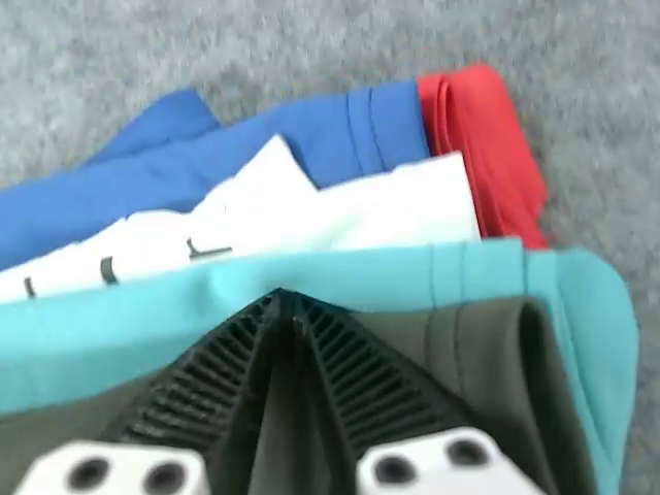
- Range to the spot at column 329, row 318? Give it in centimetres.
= 12.0
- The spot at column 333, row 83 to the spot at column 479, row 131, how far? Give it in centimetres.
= 5.3
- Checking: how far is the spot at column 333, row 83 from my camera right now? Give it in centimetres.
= 16.7
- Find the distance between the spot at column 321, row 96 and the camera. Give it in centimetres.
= 15.8
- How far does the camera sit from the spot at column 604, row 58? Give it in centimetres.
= 15.8
